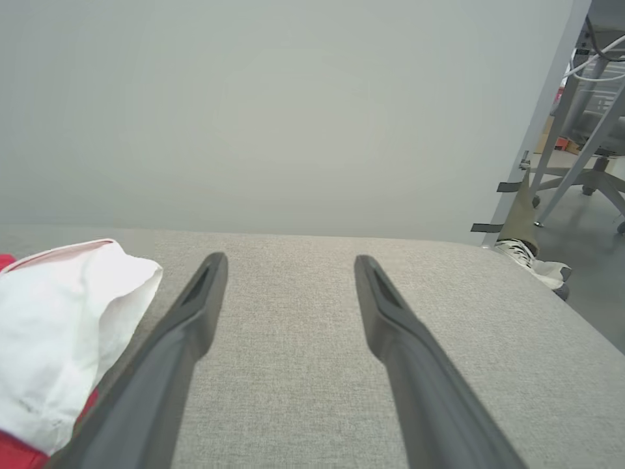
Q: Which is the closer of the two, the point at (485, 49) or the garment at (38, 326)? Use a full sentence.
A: Of the point at (485, 49) and the garment at (38, 326), the camera is closer to the garment at (38, 326).
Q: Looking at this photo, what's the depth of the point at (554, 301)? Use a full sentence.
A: In this image, the depth of the point at (554, 301) is roughly 38.7 cm.
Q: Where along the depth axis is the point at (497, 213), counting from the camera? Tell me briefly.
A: The point at (497, 213) sits 69.3 cm from the camera.
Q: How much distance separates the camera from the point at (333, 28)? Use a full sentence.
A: The distance between the lens and the point at (333, 28) is 50.3 cm.
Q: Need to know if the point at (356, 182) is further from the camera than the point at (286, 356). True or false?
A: true
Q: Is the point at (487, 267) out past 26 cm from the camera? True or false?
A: true
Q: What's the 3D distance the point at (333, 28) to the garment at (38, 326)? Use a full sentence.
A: Going straight from the point at (333, 28) to the garment at (38, 326) covers 54.1 cm.
